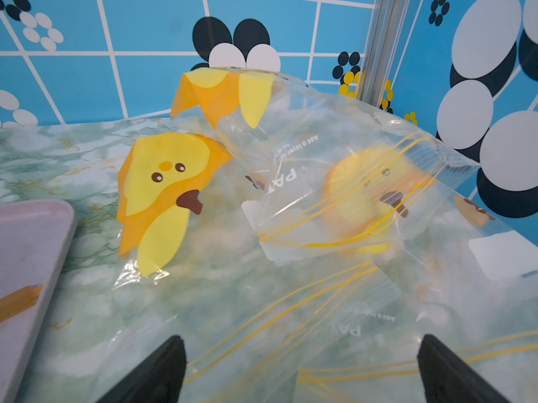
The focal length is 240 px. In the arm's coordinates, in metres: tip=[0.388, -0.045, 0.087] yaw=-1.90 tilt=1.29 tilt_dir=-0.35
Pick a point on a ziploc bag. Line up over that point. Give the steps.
Ziploc bag: pixel (537, 338)
Spot straight below the gripper: (286, 397)
Error right in the image ≈ 0.189 m
Error up in the image ≈ 0.039 m
Image right, in the arm's axes = (cos(yaw), sin(yaw)) = (cos(-1.90), sin(-1.90)) = (-0.323, -0.946)
Image up, in the arm's axes = (-sin(yaw), cos(yaw)) = (0.946, -0.323)
Move = error right · image right + error up · image up = 0.189 · (-0.323, -0.946) + 0.039 · (0.946, -0.323) = (-0.024, -0.191) m
Goal = tip + move = (0.388, -0.045) + (-0.024, -0.191) = (0.364, -0.236) m
Distance to move = √((-0.024)² + (-0.191)²) = 0.193 m
Lined up to begin with (within 0.02 m)? 0.193 ≥ 0.02, so no
